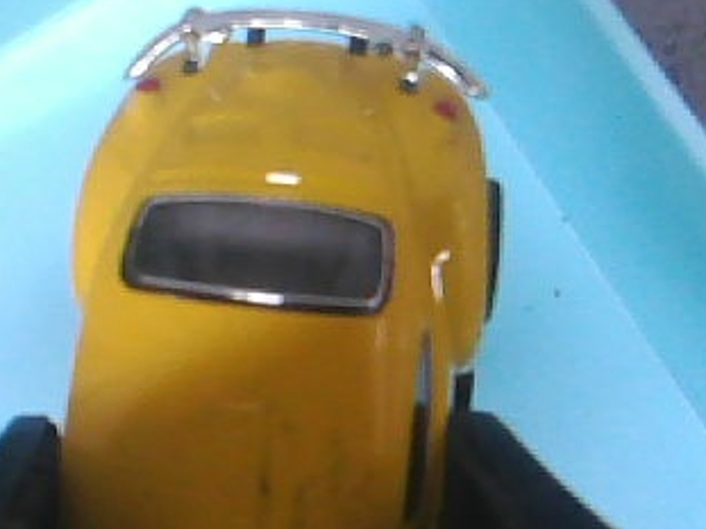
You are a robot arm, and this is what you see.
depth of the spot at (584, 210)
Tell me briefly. The camera is 28.1 centimetres from the spot at (584, 210).
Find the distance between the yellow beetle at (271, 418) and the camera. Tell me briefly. 10.2 centimetres from the camera.
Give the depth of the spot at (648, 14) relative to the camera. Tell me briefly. It's 30.7 centimetres away.
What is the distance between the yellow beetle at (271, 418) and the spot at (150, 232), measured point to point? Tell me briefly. Roughly 2.2 centimetres in a straight line.
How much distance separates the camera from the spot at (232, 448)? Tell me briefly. It's about 10.2 centimetres away.
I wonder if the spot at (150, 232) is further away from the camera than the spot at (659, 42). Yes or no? no
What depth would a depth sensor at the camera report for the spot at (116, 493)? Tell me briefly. Close to 10.2 centimetres.
